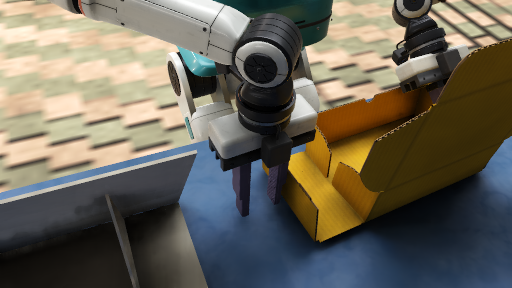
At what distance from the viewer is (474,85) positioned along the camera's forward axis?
46.7cm

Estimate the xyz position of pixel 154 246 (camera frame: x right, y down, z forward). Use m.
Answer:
(-0.142, 0.143, 0.599)

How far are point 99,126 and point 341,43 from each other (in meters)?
1.38

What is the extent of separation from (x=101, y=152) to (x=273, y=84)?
1.49 m

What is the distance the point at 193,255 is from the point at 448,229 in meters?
0.38

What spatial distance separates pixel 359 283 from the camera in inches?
22.70

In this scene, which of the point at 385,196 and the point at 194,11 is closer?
the point at 194,11

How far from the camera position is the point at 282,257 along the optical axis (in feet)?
1.97

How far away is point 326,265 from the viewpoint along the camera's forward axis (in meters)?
0.59

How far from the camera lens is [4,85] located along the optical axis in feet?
6.70

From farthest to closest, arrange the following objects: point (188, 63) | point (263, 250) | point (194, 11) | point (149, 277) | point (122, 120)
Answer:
point (122, 120), point (188, 63), point (263, 250), point (149, 277), point (194, 11)

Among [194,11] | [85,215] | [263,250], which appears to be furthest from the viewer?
[263,250]

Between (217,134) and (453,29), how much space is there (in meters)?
2.52

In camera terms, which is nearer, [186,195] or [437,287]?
[437,287]

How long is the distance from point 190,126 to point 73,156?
83.7 centimetres

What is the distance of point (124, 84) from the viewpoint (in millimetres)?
2085

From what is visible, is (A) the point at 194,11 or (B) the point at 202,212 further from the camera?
(B) the point at 202,212

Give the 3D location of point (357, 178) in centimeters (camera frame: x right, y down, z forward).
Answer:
(14.3, 4.9, 60.5)

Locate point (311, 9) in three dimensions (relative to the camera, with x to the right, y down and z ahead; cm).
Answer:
(11.6, -28.1, 89.6)

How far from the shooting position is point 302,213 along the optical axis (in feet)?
1.98

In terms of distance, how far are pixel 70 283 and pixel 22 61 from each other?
1.97 metres

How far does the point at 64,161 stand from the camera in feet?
5.67

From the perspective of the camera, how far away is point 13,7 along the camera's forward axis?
8.355 ft
